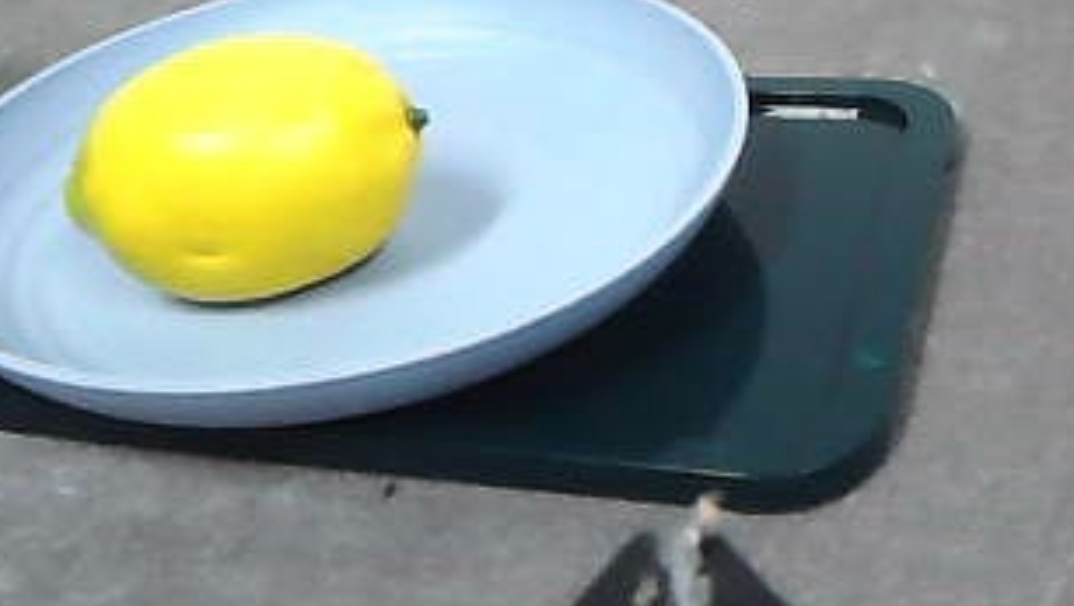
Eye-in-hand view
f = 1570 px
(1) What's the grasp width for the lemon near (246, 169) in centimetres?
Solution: 7.5
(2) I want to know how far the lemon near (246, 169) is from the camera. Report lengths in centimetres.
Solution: 33.6
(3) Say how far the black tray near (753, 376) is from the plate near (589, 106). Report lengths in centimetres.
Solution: 11.2
